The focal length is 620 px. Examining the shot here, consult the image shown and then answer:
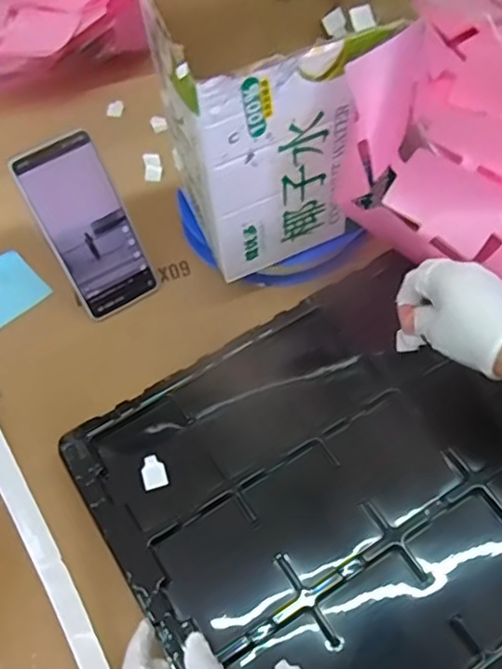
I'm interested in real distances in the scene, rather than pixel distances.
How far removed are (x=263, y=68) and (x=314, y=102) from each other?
0.058m

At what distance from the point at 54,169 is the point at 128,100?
0.927 feet

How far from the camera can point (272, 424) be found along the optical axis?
0.520 m

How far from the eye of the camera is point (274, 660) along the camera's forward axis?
42.3cm

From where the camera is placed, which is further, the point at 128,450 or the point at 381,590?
the point at 128,450

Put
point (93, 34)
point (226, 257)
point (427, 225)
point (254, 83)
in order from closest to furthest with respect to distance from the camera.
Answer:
point (254, 83)
point (427, 225)
point (226, 257)
point (93, 34)

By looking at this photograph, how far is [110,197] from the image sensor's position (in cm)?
59.3

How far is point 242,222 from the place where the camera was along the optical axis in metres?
0.543

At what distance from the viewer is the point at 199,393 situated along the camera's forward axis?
54.1cm

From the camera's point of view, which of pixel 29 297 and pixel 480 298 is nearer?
pixel 480 298

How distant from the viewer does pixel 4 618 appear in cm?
48.6

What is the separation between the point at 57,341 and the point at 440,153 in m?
0.395

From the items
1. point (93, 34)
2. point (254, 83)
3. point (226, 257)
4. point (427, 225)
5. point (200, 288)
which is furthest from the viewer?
point (93, 34)

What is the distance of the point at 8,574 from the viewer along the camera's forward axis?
504mm

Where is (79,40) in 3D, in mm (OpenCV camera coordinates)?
(-205, -349, 782)

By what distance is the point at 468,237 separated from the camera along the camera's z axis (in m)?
0.510

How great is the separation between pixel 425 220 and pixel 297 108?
0.134 metres

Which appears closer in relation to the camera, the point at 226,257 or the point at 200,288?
the point at 226,257

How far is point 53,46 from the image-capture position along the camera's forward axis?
783mm

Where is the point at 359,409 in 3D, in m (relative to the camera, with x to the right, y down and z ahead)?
(0.094, 0.065, 0.525)

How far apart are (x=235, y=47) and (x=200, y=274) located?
0.687 ft

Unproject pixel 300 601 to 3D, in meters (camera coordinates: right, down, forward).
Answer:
(0.037, 0.198, 0.439)

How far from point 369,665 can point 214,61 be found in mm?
519
